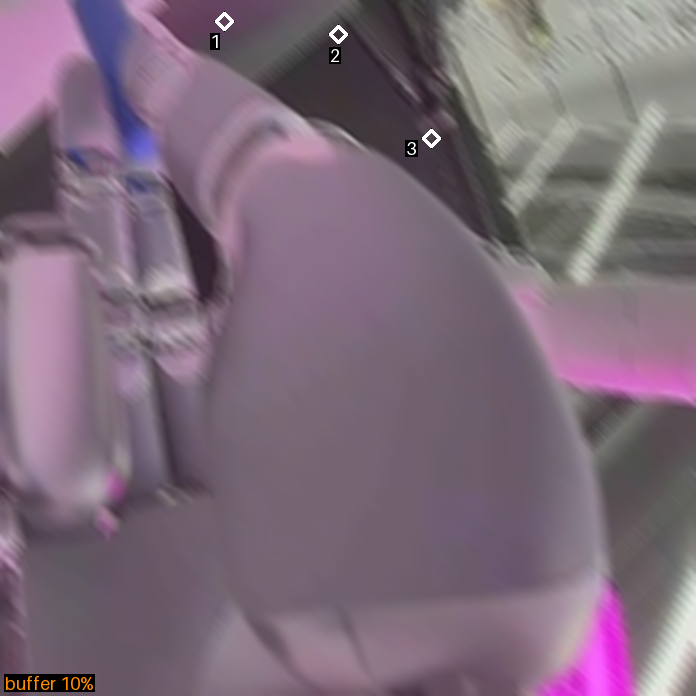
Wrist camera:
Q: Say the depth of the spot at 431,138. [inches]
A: Measured from the camera, the spot at 431,138 is 26.9 inches away.
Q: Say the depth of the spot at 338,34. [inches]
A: In this image, the depth of the spot at 338,34 is roughly 23.9 inches.
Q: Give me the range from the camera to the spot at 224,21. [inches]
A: The depth at the spot at 224,21 is 10.9 inches.
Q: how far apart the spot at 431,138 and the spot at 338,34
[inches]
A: Straight-line distance, the spot at 431,138 to the spot at 338,34: 7.8 inches.
